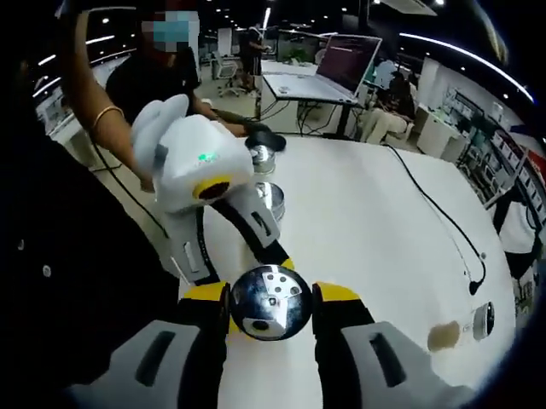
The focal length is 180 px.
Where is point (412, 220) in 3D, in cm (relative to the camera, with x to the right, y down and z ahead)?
(31.5, 3.7, 30.6)

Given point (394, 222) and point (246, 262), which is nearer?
point (246, 262)

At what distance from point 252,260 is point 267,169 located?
133 mm

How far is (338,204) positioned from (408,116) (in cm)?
215.1

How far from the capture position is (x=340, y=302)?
0.076 meters

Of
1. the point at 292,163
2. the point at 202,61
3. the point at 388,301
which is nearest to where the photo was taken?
the point at 388,301

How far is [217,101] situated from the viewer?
279.1 centimetres

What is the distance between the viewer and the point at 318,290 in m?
0.099

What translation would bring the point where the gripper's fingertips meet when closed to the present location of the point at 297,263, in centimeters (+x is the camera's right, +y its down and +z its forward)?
(2.6, 3.0, 11.5)

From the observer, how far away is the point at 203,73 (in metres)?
4.124

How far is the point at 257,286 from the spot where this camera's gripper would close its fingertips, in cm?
2.8

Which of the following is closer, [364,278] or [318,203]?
[364,278]

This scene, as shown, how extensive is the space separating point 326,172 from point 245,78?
358.1 centimetres

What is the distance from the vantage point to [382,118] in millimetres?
1432

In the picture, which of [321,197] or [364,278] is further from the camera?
[321,197]

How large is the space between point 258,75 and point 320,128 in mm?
1947

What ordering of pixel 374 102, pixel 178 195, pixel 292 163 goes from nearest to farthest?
1. pixel 178 195
2. pixel 292 163
3. pixel 374 102

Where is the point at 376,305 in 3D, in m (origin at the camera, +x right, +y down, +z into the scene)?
(0.154, 0.149, 0.197)

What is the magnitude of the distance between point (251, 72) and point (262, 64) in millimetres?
948

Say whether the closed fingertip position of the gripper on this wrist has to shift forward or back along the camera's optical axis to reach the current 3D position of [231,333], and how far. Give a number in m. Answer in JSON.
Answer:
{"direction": "forward", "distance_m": 0.045}

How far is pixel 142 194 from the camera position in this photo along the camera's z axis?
4.278 ft

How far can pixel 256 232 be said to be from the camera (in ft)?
0.528

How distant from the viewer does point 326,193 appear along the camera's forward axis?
13.34 inches

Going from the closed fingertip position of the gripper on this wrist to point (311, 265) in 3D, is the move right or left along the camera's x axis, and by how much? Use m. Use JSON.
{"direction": "right", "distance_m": 0.047}

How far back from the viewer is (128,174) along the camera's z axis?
1475mm

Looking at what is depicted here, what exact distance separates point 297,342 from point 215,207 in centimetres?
18.6

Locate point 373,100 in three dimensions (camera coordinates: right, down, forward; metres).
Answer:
(1.234, -1.250, 1.639)
